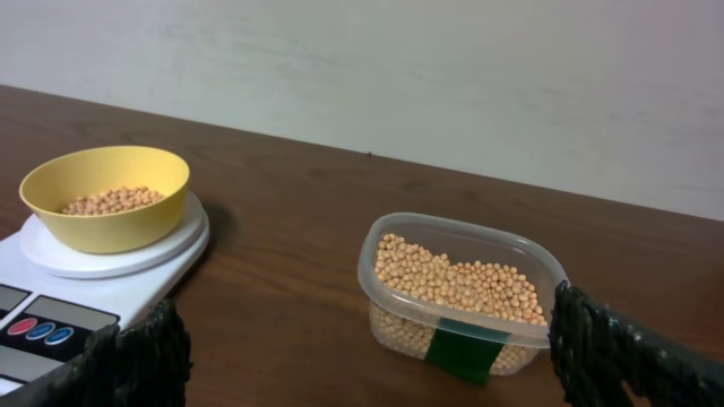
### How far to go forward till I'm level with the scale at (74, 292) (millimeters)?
Still 147 mm.

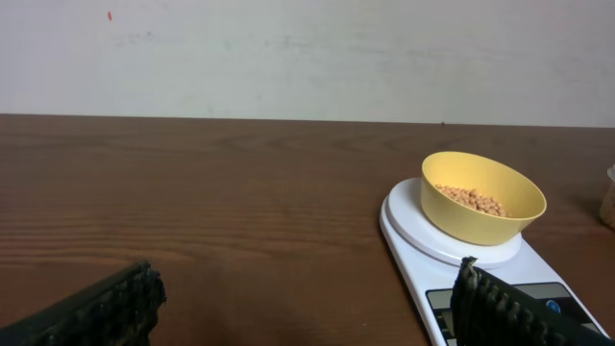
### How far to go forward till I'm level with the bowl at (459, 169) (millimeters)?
Still 258 mm.

